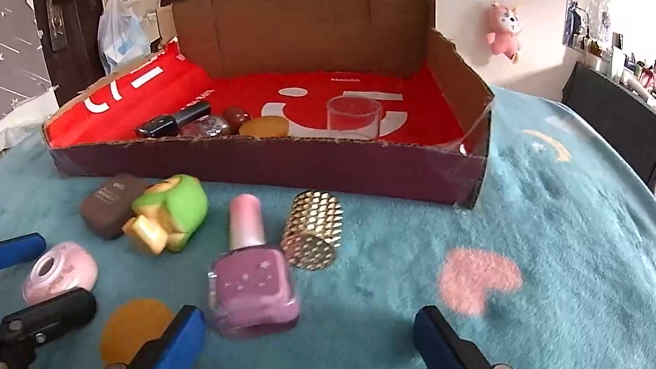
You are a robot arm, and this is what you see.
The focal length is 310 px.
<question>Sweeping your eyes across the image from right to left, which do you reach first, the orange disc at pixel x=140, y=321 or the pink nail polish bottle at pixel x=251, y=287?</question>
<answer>the pink nail polish bottle</answer>
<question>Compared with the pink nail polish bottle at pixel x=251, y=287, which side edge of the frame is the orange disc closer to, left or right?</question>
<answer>left</answer>
